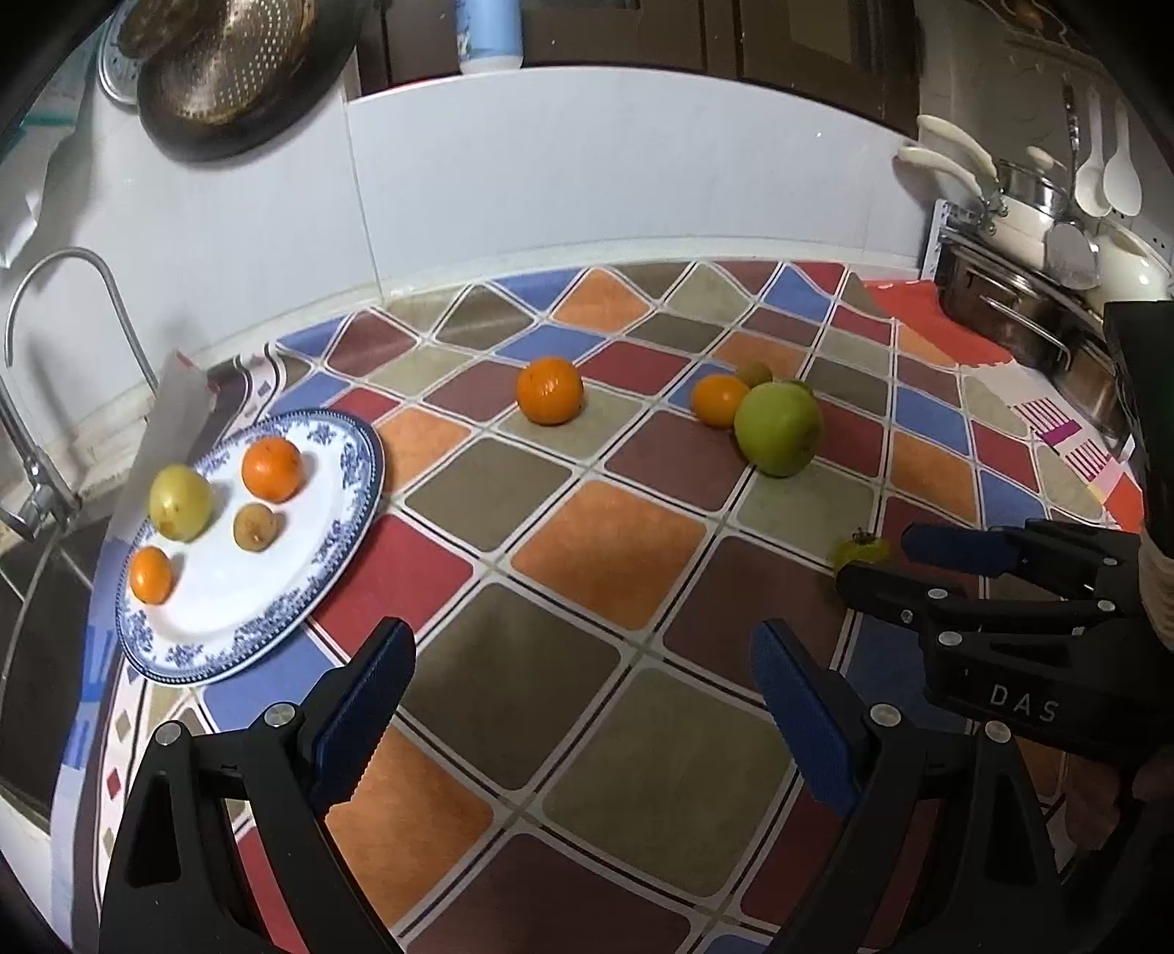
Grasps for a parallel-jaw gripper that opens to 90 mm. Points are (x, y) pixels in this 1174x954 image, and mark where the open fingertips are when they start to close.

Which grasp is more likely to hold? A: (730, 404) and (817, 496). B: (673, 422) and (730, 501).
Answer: A

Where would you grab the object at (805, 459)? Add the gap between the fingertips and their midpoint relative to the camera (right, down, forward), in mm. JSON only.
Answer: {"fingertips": [[729, 412], [820, 481]], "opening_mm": 68, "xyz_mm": [102, -29, 226]}

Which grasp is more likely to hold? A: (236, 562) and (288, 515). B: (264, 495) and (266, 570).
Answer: A

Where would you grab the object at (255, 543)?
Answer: [[220, 563], [305, 511]]

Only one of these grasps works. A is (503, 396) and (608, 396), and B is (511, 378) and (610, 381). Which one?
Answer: A

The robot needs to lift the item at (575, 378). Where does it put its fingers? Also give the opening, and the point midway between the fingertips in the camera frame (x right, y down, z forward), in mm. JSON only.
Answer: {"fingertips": [[493, 405], [612, 403]], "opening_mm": 74, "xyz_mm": [-19, -58, 272]}

